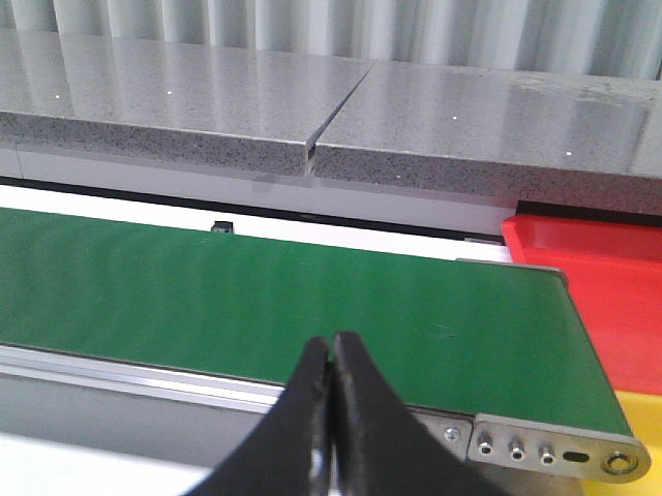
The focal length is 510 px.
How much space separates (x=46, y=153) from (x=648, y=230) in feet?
2.19

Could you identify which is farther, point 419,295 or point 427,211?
point 427,211

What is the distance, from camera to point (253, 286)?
33.5cm

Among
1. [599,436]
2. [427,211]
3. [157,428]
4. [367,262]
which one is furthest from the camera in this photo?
[427,211]

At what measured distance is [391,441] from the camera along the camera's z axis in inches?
2.87

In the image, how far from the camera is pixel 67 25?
116.3cm

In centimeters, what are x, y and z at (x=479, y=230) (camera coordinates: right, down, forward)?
(16.5, -0.5, 55.7)

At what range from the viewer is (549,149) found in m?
0.54

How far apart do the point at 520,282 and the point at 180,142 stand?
1.240 ft

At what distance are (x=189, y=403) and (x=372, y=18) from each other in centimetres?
92.8

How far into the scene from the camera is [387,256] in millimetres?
377

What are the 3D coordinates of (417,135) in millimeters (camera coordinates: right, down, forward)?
(100, -112, 570)

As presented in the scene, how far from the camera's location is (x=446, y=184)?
20.55 inches

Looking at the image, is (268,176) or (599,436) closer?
(599,436)

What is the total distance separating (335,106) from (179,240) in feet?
1.17

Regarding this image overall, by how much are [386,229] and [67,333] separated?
0.36 meters

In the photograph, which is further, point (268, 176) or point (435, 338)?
point (268, 176)

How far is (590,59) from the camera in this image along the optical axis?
0.99 meters

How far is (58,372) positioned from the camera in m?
0.28

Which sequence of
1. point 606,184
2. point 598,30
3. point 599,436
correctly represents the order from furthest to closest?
point 598,30 > point 606,184 > point 599,436

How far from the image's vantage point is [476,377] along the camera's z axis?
0.889 feet

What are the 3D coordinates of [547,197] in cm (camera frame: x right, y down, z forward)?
(21.8, -3.8, 50.9)

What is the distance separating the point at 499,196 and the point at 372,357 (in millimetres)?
306
